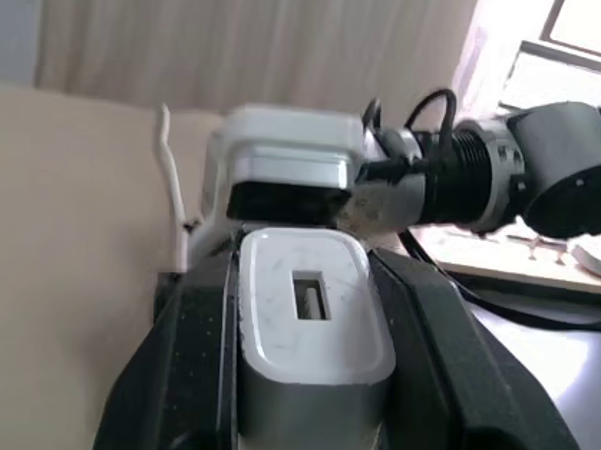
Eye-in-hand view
- depth diff pixel (99, 52) - pixel (144, 171): 30 in.
- depth diff pixel (119, 294) - pixel (360, 423): 8 in.
- depth diff pixel (35, 295) - pixel (448, 348): 8 in.
- camera depth of pixel (310, 273): 4 in.
